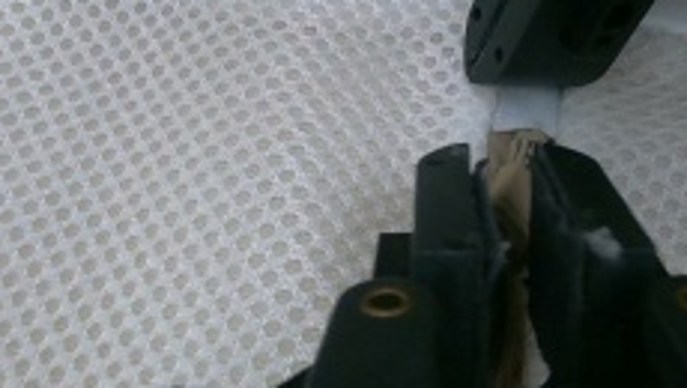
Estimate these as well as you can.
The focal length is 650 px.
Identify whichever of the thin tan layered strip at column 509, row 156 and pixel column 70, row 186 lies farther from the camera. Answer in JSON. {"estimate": "pixel column 70, row 186"}
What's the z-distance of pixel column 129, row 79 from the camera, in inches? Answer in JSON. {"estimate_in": 5.4}
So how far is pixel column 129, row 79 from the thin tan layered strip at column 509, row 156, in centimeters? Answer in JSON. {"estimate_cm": 7.9}
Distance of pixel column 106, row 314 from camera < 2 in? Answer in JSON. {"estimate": false}
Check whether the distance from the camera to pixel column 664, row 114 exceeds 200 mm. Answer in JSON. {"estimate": false}
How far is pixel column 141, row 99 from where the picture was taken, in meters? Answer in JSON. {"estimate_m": 0.135}
